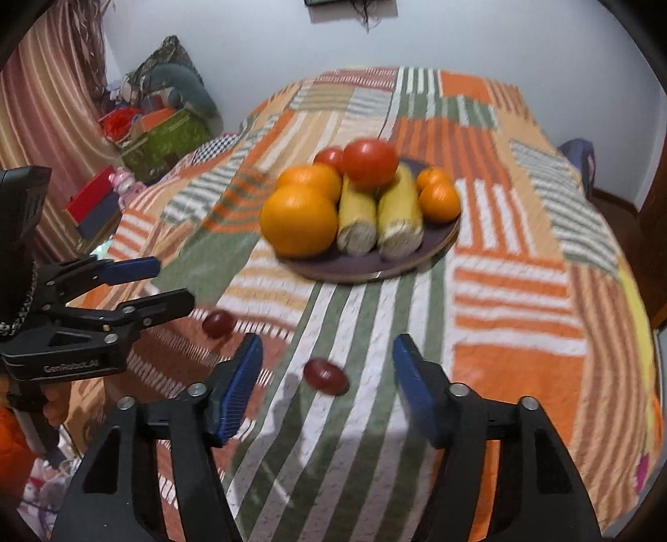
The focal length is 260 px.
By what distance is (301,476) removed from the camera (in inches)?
4.18

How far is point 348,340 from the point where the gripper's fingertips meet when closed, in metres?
0.04

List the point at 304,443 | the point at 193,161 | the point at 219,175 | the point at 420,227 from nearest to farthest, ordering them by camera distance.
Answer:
the point at 304,443 < the point at 420,227 < the point at 219,175 < the point at 193,161

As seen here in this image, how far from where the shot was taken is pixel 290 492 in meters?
0.10

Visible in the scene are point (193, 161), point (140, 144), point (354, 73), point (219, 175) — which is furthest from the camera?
point (140, 144)

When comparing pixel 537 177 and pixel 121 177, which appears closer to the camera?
pixel 537 177

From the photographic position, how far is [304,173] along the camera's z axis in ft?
0.75

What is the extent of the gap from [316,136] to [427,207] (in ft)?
0.91

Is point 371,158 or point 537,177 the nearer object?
point 371,158

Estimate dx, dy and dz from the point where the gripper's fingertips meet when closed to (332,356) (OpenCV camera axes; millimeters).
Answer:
(3, 16, 34)

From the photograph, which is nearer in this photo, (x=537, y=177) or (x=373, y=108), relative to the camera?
(x=537, y=177)

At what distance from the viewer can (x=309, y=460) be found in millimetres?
114

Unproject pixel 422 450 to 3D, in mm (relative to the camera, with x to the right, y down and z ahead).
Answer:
(52, 93, 107)

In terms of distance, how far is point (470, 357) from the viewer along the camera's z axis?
0.13 metres

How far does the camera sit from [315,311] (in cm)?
19.0

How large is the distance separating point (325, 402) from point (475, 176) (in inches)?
11.23

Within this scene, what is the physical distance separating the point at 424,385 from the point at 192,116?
1.74 meters

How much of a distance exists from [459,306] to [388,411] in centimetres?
8.7

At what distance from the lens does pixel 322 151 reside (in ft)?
0.90

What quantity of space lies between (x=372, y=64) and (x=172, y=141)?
1146 millimetres

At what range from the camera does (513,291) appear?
16.1 cm

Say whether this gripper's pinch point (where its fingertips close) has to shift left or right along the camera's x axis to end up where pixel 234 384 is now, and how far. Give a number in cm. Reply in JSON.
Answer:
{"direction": "left", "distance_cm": 3.2}

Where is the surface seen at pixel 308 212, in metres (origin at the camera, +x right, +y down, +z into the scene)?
(-0.013, -0.048, 0.186)

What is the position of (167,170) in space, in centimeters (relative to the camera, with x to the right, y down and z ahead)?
(-90.2, -60.5, 117.3)

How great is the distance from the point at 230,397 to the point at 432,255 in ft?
0.55

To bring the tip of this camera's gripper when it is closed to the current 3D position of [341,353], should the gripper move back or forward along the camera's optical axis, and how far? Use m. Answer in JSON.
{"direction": "forward", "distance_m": 0.034}

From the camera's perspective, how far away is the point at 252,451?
4.80 inches
